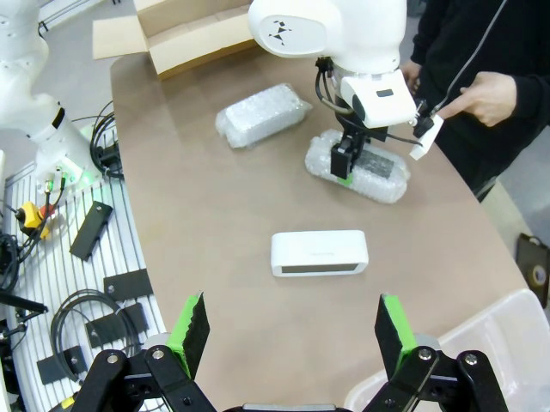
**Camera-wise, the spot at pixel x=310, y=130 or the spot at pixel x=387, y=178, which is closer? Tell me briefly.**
Should be the spot at pixel x=387, y=178.

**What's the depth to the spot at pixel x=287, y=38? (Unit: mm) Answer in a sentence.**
That's 307 mm.

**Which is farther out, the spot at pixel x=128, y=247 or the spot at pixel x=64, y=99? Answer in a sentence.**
The spot at pixel x=64, y=99 lies farther out.

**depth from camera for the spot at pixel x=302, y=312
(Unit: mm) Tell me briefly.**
About 450 mm.

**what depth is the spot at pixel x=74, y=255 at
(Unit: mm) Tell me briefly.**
Approximately 643 mm.

